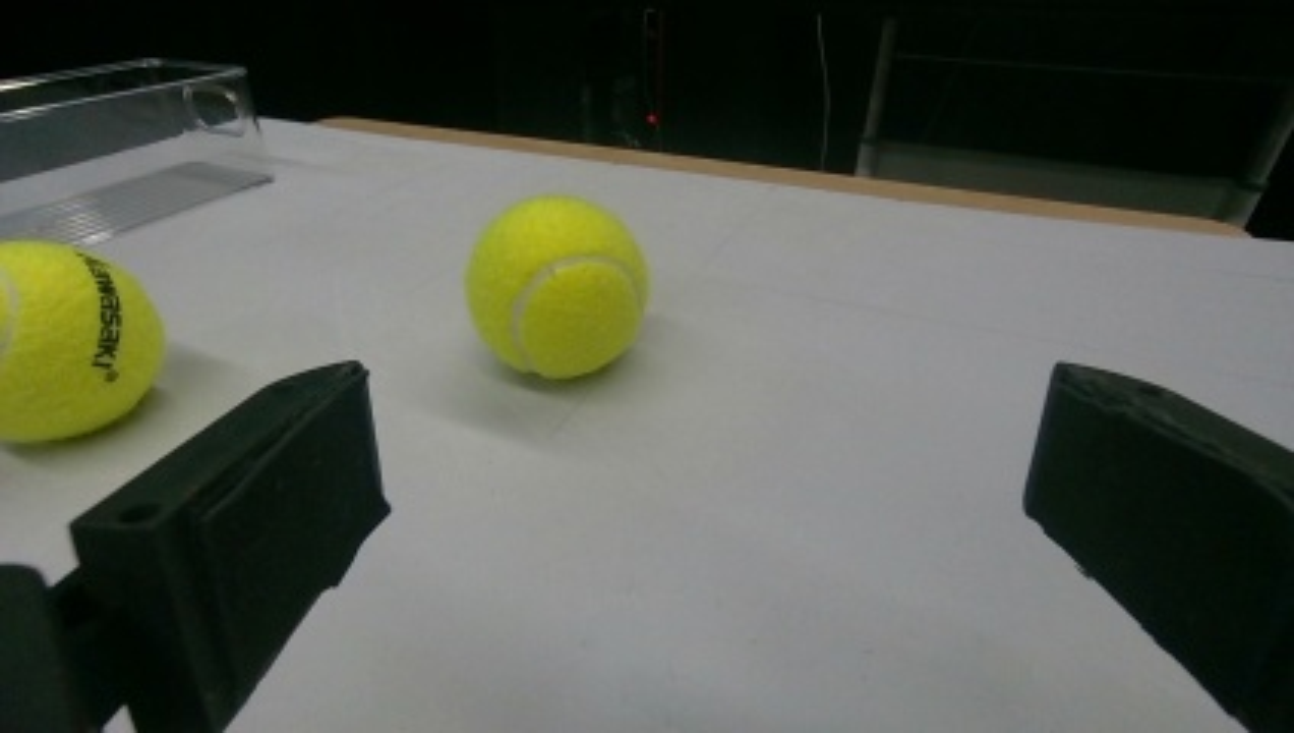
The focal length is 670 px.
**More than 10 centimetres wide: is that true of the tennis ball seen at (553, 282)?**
No.

